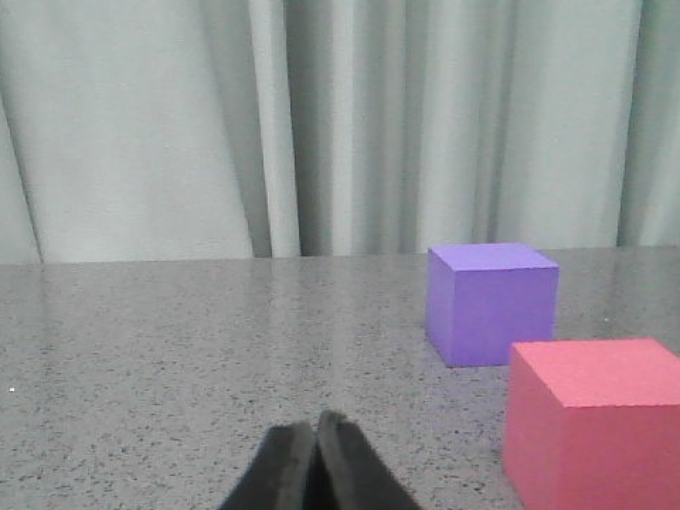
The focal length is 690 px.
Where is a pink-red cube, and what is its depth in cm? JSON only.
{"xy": [616, 446], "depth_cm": 23.9}
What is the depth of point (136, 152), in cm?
63.0
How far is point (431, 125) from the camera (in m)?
0.643
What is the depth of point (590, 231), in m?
0.674
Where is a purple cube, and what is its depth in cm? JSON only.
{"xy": [490, 291], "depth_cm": 39.5}
